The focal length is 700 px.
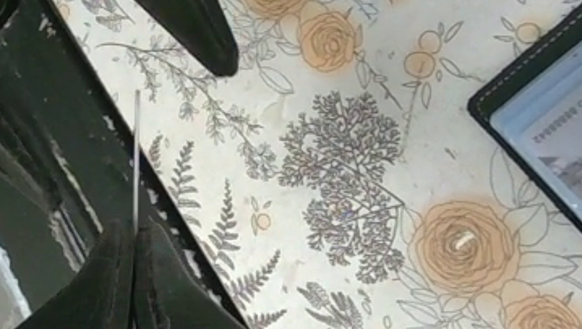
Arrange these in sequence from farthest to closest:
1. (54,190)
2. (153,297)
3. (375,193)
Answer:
(375,193), (54,190), (153,297)

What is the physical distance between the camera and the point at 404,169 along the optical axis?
1.036 feet

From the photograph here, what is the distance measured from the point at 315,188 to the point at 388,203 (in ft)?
0.111

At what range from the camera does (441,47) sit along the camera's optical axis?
0.307 metres

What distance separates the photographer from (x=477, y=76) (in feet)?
0.992

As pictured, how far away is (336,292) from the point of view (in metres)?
0.330

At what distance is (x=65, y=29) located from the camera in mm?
397

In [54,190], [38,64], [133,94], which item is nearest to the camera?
[54,190]

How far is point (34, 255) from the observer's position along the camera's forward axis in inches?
16.02

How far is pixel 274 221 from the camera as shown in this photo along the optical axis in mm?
342

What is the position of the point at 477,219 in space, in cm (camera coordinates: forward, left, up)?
(30.5, -7.3, -2.2)

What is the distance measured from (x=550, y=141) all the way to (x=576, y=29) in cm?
4.2

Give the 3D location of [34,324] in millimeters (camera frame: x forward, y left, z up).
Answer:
(84, 32, -20)

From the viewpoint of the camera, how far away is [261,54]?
0.342 metres

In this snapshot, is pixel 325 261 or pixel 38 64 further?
pixel 38 64

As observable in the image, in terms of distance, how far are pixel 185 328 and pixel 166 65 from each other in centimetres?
29.4

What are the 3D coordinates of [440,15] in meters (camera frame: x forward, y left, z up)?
(0.307, -0.060, 0.062)

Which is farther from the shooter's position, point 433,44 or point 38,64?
point 38,64

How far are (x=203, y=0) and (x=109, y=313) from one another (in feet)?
0.355

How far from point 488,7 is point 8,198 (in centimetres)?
29.0

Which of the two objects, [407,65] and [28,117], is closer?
[407,65]

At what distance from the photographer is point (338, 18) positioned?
1.068 ft

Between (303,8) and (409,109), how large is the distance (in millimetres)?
68
